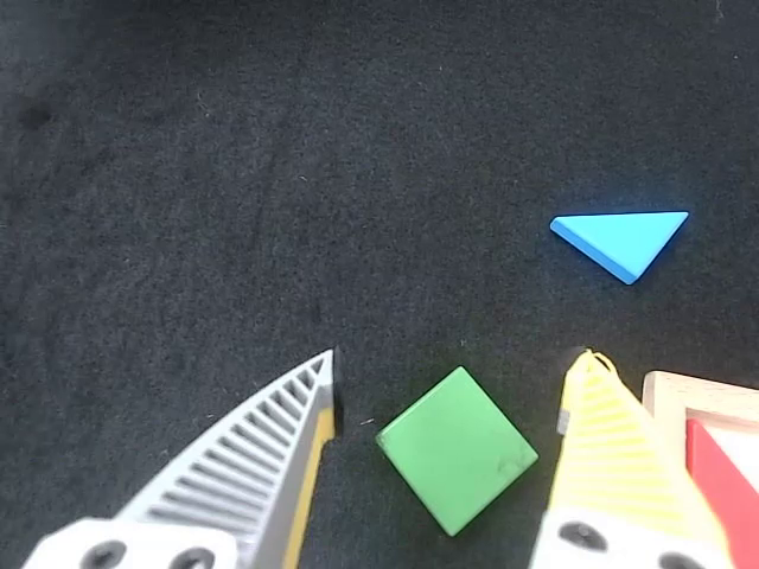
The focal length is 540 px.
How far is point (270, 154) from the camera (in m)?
0.211
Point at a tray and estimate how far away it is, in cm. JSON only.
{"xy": [700, 404], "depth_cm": 16.6}
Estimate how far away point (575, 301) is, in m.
0.186
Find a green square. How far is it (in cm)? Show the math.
Pixel: (457, 448)
Opposite edges: (411, 488), (502, 411)
Apparent size = sqrt((502 - 411)^2 + (488 - 411)^2) = 119 px
Actual size: about 3.6 cm
Depth = focal length * actual size / apparent size = 540 * 3.6 / 119 = 16.3 cm
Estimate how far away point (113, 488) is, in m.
0.166
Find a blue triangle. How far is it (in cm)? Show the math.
Pixel: (623, 237)
Opposite edges: (619, 214), (621, 280)
Apparent size = sqrt((621 - 619)^2 + (280 - 214)^2) = 66 px
Actual size: about 2.4 cm
Depth = focal length * actual size / apparent size = 540 * 2.4 / 66 = 19.6 cm
